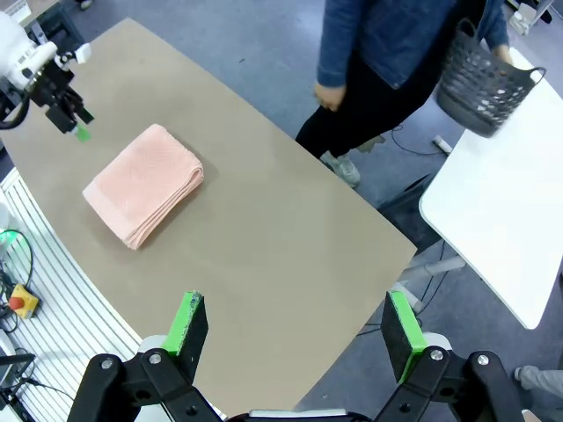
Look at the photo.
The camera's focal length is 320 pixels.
**Question:** Give an estimate of the distance between the towel at <142, 185> and the spot at <154, 312>. A rough figure will do. Don't use digits.
**Answer:** twenty-eight centimetres

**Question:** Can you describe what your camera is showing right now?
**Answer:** A folded pink cloth lies on a tan tabletop, with black and green gripper fingers at the bottom edge, another robot gripper at the upper left, and a person holding a dark basket beside a white table.

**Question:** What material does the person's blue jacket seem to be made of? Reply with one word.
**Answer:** Denim

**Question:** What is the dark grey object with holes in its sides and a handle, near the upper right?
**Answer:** It is a basket.

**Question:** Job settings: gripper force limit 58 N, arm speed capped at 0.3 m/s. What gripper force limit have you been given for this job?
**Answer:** My gripper force limit for this job is 58 N.

**Question:** Which of the two, the spot at <294, 36> or the spot at <274, 134>, is further from the camera?
**Answer:** the spot at <294, 36>

**Question:** Does the towel at <142, 185> fall at a range of less than 30 centimetres from the camera?
**Answer:** no

